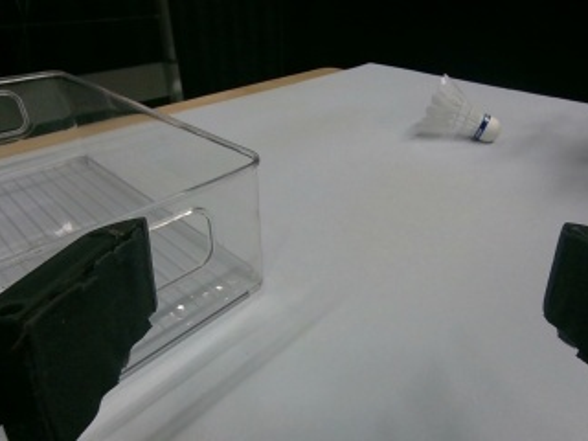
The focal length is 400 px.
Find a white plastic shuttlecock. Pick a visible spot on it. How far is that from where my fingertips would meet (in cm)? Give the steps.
Where the fingertips would meet: pixel (346, 247), depth ≈ 11.4 cm
White plastic shuttlecock: pixel (454, 116), depth ≈ 41.4 cm
Ahead = object depth − fingertip depth = 41.4 − 11.4 = 30.0 cm
Right of the fingertips ≈ 13.8 cm
Down from the fingertips ≈ -11.6 cm
Straight-line distance = √(ahead² + right² + down²) = √(30.0² + 13.8² + (-11.6)²) = 35.0 cm
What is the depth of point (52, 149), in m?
0.374
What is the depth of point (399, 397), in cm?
17.1
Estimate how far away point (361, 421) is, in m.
0.161
